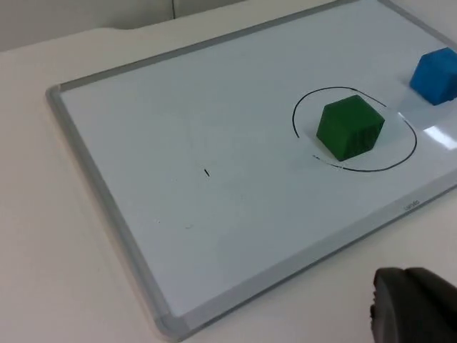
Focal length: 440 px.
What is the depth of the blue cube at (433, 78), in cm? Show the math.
True size ≈ 6.7 cm
Opposite edges: (433, 52), (433, 104)
Size in pixels = 104 - 52 = 52 px
Distance from the camera = focal length * true size / size in pixels = 440 * 6.7 / 52 = 56.7 cm
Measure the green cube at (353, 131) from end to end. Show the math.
True size ≈ 7.7 cm
Opposite edges: (326, 105), (371, 149)
Size in pixels = sqrt((371 - 326)^2 + (149 - 105)^2) = 63 px
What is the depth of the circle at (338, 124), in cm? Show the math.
True size ≈ 15.7 cm
Opposite edges: (296, 103), (408, 159)
Size in pixels = sqrt((408 - 296)^2 + (159 - 103)^2) = 125 px
Distance from the camera = focal length * true size / size in pixels = 440 * 15.7 / 125 = 55.3 cm
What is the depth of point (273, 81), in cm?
61.6
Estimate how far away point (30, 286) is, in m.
0.411
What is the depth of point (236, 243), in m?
0.443
